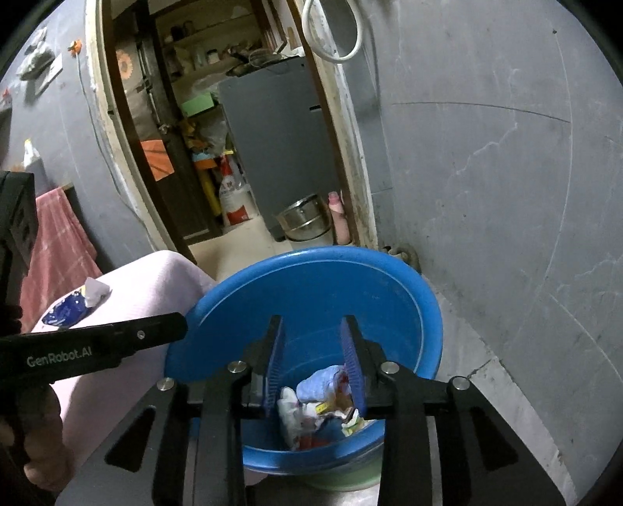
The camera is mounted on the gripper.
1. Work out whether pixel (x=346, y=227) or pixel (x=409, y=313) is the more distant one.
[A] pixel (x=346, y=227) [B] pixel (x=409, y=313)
[A]
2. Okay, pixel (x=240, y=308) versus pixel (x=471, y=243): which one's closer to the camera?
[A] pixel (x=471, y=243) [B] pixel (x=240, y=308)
[B]
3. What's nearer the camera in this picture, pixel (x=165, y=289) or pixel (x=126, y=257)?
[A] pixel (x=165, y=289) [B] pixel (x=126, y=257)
[A]
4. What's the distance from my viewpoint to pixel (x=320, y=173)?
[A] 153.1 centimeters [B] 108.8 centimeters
[B]
